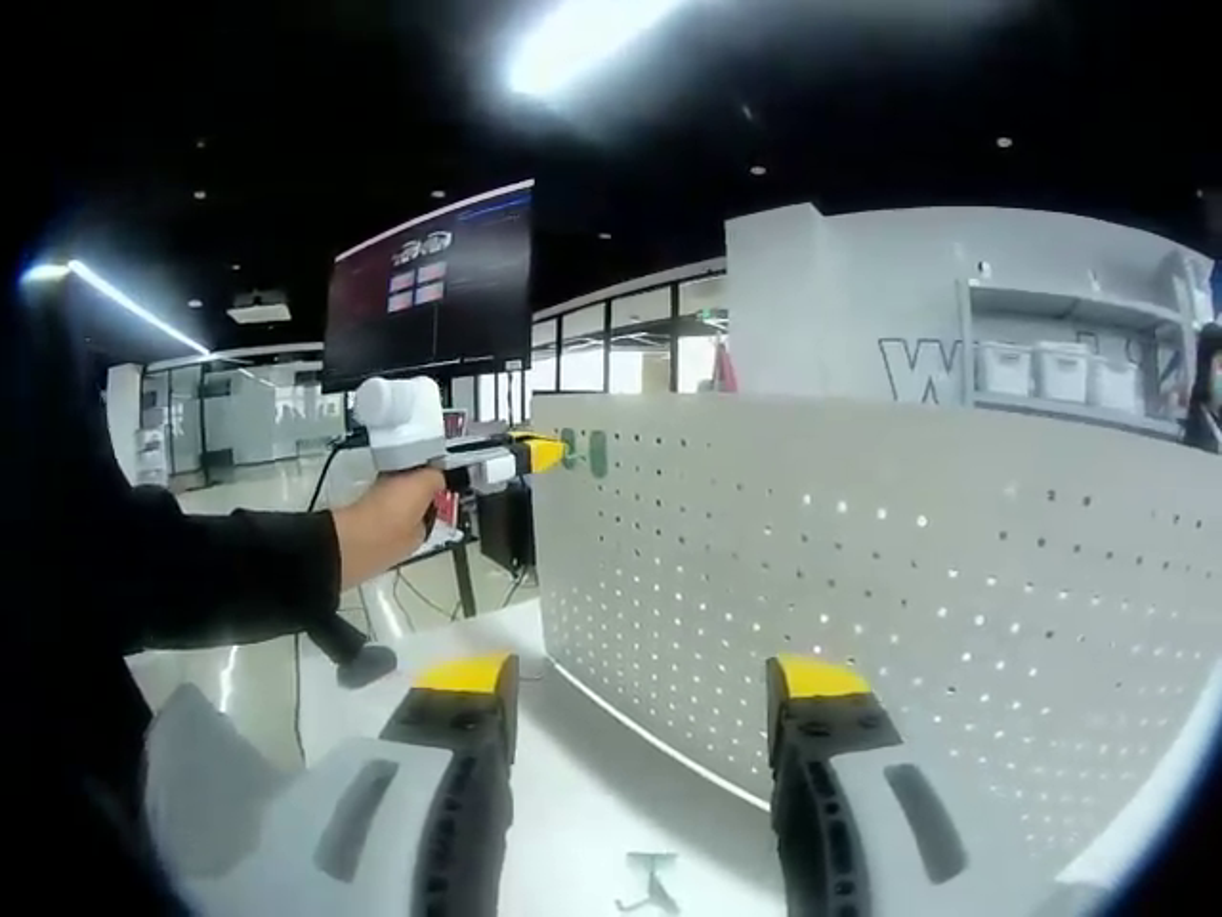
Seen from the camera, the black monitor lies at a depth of 625 mm.
